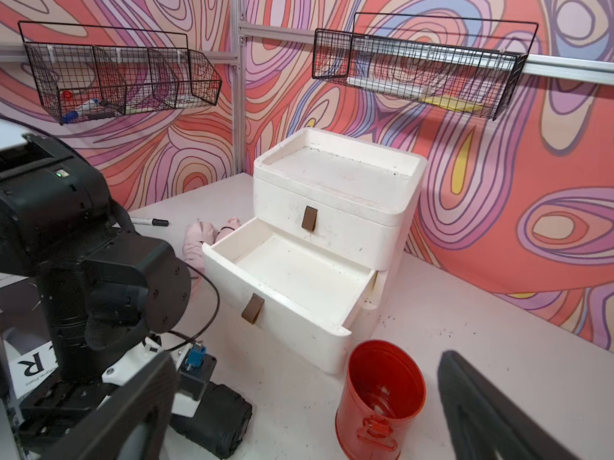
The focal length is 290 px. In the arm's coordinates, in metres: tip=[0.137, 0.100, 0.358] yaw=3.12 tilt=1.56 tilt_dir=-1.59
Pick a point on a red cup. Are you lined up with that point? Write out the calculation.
Red cup: at (385, 389)
Spot straight below the gripper: below the picture
Offset right in the picture ~ 0.146 m
Offset up in the picture ~ 0.197 m
Picture right, in the arm's axes = (cos(yaw), sin(yaw)) = (cos(3.12), sin(3.12)) = (-1.000, 0.022)
Picture up, in the arm's axes = (-sin(yaw), cos(yaw)) = (-0.022, -1.000)
Move = offset right * picture right + offset up * picture up = 0.146 * (-1.000, 0.022) + 0.197 * (-0.022, -1.000) = (-0.150, -0.194) m
Target = tip + move = (0.137, 0.100) + (-0.150, -0.194) = (-0.013, -0.094) m
Distance to move = sqrt((-0.150)**2 + (-0.194)**2) = 0.245 m
Lined up (within 0.02 m)? 0.245 >= 0.02, so no
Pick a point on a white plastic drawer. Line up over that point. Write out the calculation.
White plastic drawer: at (310, 285)
Spot straight below the gripper: below the picture
Offset right in the picture ~ 0.030 m
Offset up in the picture ~ 0.333 m
Picture right, in the arm's axes = (cos(yaw), sin(yaw)) = (cos(3.12), sin(3.12)) = (-1.000, 0.022)
Picture up, in the arm's axes = (-sin(yaw), cos(yaw)) = (-0.022, -1.000)
Move = offset right * picture right + offset up * picture up = 0.030 * (-1.000, 0.022) + 0.333 * (-0.022, -1.000) = (-0.037, -0.332) m
Target = tip + move = (0.137, 0.100) + (-0.037, -0.332) = (0.100, -0.232) m
Distance to move = sqrt((-0.037)**2 + (-0.332)**2) = 0.334 m
Lined up before the move (within 0.02 m)? 0.334 >= 0.02, so no
